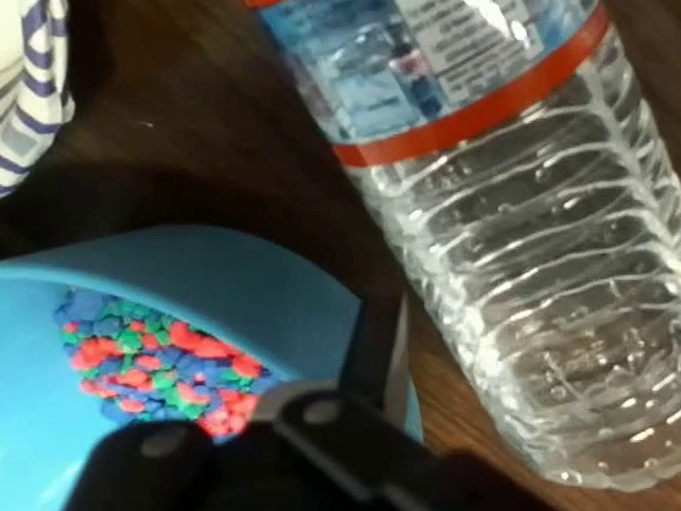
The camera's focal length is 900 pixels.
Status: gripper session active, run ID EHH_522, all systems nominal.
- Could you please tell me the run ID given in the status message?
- EHH_522
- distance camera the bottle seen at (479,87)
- 5.7 inches
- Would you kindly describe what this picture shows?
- A clear plastic bottle with a red-edged label lies on a dark wooden surface beside a blue bowl with small red, green and blue pieces in it, with part of a black gripper at the bottom and a patterned white item in the upper left corner.
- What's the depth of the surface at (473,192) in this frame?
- 6.1 inches
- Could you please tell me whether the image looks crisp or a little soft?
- A little soft and grainy
